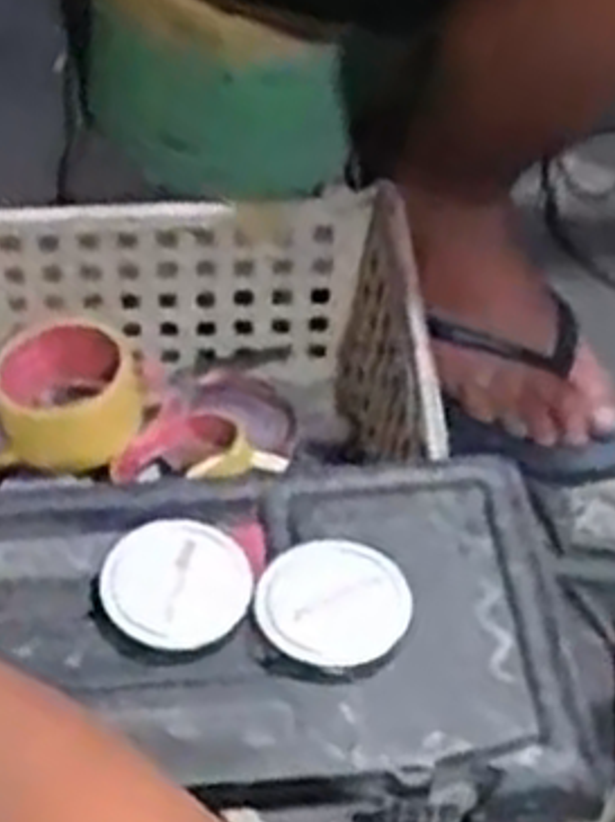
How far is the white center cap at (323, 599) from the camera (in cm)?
71.7
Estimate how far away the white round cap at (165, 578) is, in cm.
72.9
